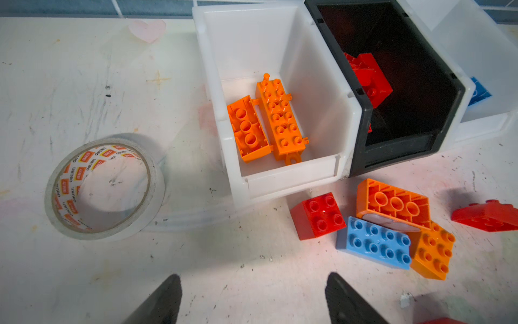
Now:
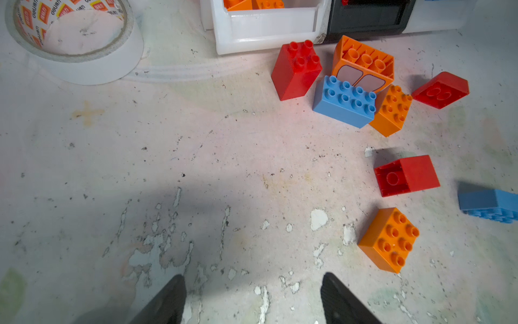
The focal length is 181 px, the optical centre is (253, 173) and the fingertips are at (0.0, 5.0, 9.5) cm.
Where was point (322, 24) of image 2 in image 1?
[344, 169]
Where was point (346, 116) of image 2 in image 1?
[376, 261]
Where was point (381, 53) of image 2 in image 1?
[413, 193]
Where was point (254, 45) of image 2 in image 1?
[272, 196]
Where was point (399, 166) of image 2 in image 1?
out of view
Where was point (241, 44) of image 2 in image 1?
[258, 199]
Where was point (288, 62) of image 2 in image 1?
[308, 222]
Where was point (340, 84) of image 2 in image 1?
[367, 229]
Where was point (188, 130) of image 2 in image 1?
[202, 287]
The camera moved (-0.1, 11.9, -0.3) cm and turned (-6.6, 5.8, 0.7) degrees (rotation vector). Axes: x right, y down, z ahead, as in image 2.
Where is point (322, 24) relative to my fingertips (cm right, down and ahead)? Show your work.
Match in image 1: (344, 169)
Lens distortion: small, but non-square pixels can throw off triangulation
Depth ~ 19.1 cm
Right of the camera ~ 7.4 cm
Down from the camera ~ -14.6 cm
Offset = (right, down, depth) - fingertips = (7.4, -14.6, 19.1) - (0.0, 5.0, 9.5) = (7.4, -19.6, 9.6) cm
Between the fingers? no
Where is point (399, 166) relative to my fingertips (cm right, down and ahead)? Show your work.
Match in image 1: out of view, so can't triangulate
Depth ~ 18.7 cm
Right of the camera = (x - centre x) * depth / focal length = (399 - 253) * 18.7 / 181 = 15.1 cm
Down from the camera = (y - centre y) * depth / focal length = (166 - 173) * 18.7 / 181 = -0.7 cm
Offset = (right, down, depth) - fingertips = (15.1, -0.7, 18.7) - (0.0, 5.0, 9.5) = (15.1, -5.7, 9.2) cm
Between the fingers? no
